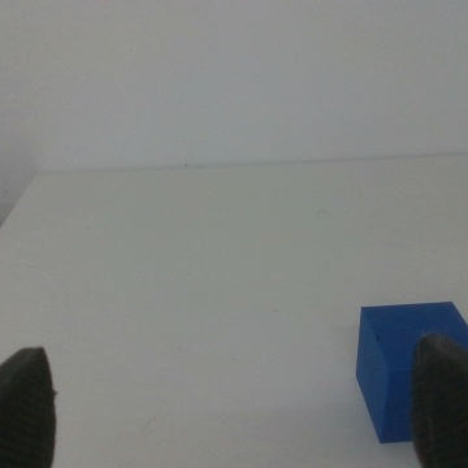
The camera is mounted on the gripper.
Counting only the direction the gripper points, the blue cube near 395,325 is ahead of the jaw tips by 16.7 cm.
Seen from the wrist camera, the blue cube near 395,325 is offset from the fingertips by 8.8 cm to the right.
